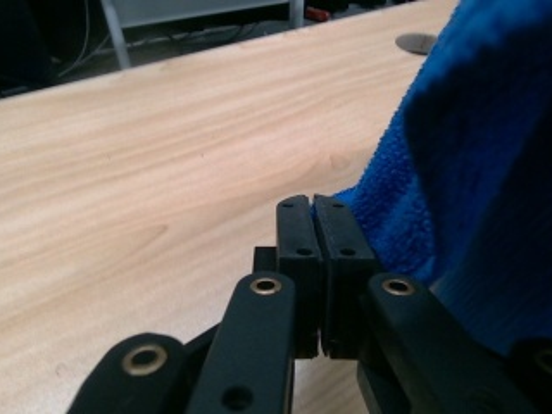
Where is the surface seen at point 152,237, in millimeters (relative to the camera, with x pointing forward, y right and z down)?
(180, -60, 15)

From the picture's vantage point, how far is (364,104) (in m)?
0.264

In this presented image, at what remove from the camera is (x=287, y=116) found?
0.253 metres

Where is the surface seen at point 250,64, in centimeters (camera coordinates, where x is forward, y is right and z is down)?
(30.2, -2.0, -11.6)

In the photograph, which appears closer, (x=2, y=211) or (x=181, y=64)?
(x=2, y=211)

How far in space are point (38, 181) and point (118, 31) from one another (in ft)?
4.178

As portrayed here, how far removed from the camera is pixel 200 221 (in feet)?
0.616

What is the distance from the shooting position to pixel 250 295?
0.069 meters

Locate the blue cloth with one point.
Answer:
(511, 173)

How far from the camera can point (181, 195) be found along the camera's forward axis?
0.655 feet

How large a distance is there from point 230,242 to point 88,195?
0.085 meters

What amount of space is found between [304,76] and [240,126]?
81 mm

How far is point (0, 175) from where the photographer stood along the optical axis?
0.683ft

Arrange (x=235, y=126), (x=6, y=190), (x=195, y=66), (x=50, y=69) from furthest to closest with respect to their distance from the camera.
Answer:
(x=50, y=69), (x=195, y=66), (x=235, y=126), (x=6, y=190)

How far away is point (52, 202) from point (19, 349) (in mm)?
80

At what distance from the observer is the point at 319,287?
82mm

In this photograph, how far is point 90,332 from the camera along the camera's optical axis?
0.482 ft

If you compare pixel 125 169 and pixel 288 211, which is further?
pixel 125 169
